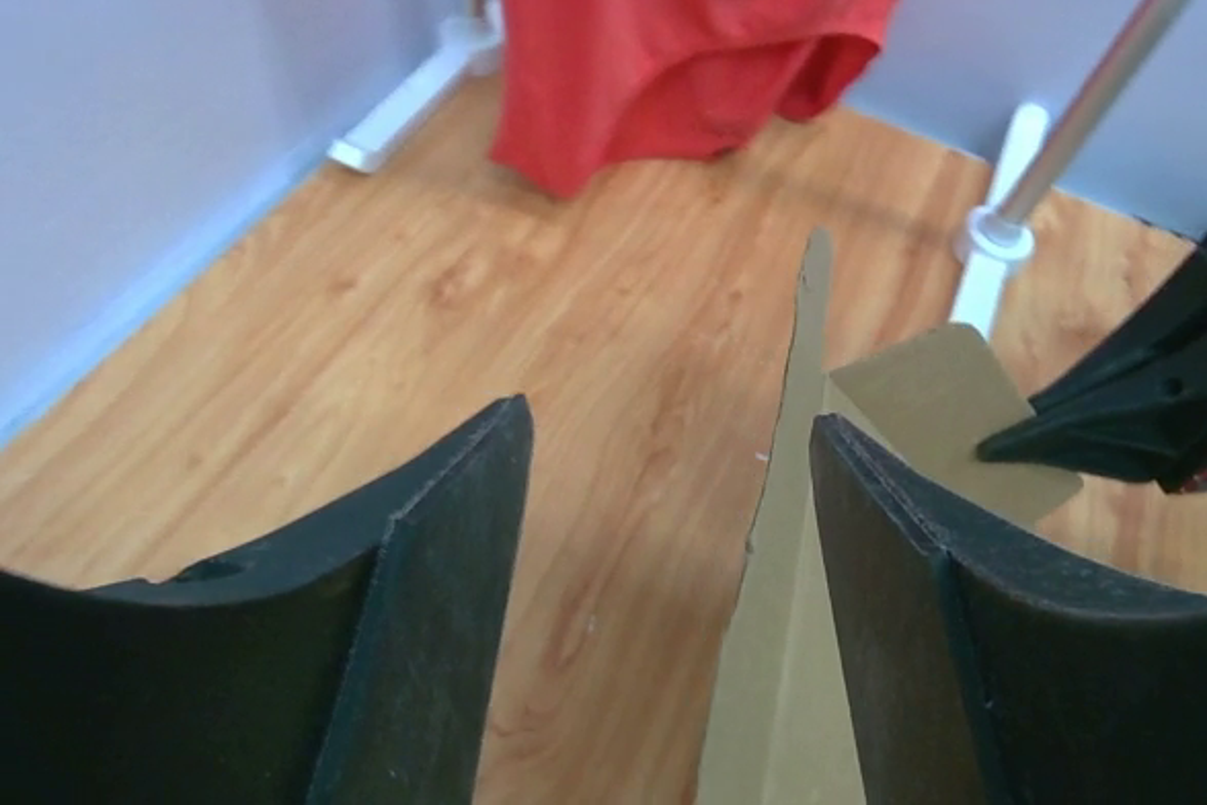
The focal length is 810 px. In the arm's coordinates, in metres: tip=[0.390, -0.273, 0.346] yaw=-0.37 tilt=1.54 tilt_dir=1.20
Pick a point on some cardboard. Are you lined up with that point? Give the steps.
Cardboard: at (932, 393)
Where the gripper would land if lowered vertically: (608, 754)
Offset right in the picture ≈ 0.123 m
Offset up in the picture ≈ 0.109 m
Picture right, in the arm's axes = (cos(yaw), sin(yaw)) = (cos(-0.37), sin(-0.37)) = (0.932, -0.362)
Picture up, in the arm's axes = (-sin(yaw), cos(yaw)) = (0.362, 0.932)
Move = offset right × picture right + offset up × picture up = 0.123 × (0.932, -0.362) + 0.109 × (0.362, 0.932) = (0.154, 0.057) m
New position = tip + move = (0.390, -0.273) + (0.154, 0.057) = (0.544, -0.216) m
Length of the move = √(0.154² + 0.057²) = 0.164 m
Lined up (within 0.02 m)? 0.164 ≥ 0.02, so no
